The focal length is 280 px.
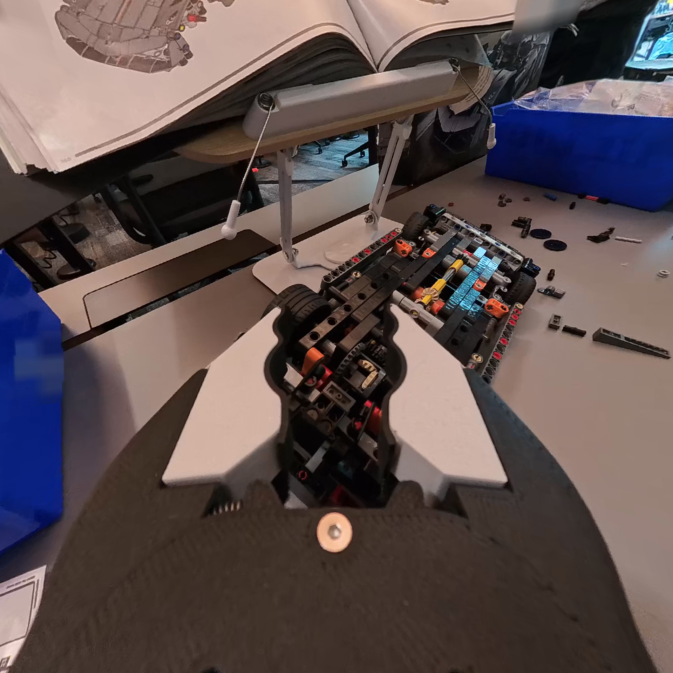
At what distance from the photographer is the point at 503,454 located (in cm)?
6.6

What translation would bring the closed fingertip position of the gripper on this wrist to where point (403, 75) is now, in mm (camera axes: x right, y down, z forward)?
(55, -199, 80)

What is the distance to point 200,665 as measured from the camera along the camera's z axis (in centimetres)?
3.6

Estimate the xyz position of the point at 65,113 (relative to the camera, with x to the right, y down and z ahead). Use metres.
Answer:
(-0.154, -0.126, 0.160)

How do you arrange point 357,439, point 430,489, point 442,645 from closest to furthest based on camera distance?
1. point 442,645
2. point 430,489
3. point 357,439

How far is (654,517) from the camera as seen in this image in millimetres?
155

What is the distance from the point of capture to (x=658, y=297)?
10.65 inches

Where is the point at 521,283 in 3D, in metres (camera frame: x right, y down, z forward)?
(0.149, -0.043, 0.227)

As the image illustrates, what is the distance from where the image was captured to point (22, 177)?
16.5 cm

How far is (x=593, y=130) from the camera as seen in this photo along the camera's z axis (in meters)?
0.38

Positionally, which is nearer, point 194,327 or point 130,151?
point 130,151

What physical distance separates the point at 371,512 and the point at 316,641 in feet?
0.06

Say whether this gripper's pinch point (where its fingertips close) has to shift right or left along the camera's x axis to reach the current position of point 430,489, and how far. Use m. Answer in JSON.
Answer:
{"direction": "right", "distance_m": 0.021}

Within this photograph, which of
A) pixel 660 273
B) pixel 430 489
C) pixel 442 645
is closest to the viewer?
pixel 442 645

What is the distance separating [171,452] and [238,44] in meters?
0.23

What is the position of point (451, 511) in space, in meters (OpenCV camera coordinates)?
(0.024, 0.037, 0.059)

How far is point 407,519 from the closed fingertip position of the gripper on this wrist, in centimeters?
11.3

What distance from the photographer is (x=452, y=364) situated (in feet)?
0.31

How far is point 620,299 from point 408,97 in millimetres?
276

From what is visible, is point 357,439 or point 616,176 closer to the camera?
point 357,439

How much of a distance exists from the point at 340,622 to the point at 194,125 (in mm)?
251

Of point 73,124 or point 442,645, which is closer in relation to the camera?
point 442,645

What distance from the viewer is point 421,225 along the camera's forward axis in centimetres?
25.0

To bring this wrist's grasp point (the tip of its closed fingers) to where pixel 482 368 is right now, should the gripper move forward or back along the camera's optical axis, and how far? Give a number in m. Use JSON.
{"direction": "forward", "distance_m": 0.022}

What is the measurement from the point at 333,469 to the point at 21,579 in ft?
0.64

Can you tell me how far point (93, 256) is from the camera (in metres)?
2.20
